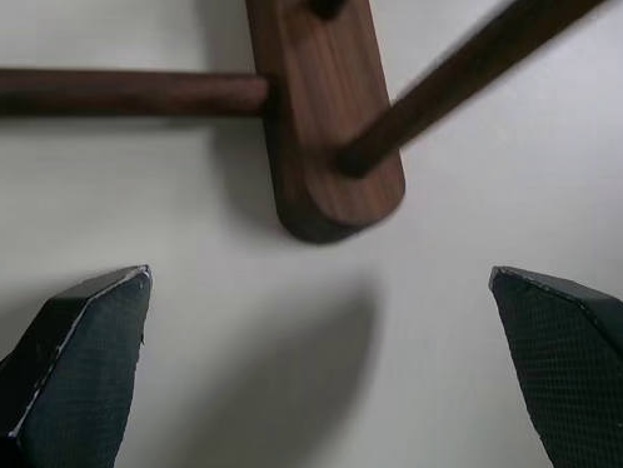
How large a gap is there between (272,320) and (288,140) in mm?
43

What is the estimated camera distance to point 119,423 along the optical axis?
0.258ft

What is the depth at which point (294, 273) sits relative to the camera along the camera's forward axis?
0.12 m

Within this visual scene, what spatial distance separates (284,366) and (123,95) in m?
0.07

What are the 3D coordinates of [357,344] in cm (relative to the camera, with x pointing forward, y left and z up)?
(12.4, -1.1, -2.8)

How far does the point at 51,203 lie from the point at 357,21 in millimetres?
85

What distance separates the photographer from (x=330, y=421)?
4.57 inches

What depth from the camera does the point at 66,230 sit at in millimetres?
103

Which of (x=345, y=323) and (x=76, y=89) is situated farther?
(x=345, y=323)

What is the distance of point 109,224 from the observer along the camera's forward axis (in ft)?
0.35

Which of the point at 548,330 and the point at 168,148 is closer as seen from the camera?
the point at 548,330

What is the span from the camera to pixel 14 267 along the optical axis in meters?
0.10

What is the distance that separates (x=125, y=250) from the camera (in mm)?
107

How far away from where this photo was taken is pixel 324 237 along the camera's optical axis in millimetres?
119

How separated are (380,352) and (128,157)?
3.08 inches

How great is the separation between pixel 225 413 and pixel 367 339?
0.131ft

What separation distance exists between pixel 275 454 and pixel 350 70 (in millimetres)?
92

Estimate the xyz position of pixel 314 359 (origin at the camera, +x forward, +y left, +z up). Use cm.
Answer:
(11.8, -0.1, -3.0)

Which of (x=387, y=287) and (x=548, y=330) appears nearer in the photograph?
(x=548, y=330)

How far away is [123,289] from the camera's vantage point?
82mm

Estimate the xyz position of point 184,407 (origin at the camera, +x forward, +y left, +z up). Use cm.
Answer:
(10.3, 2.7, -3.7)
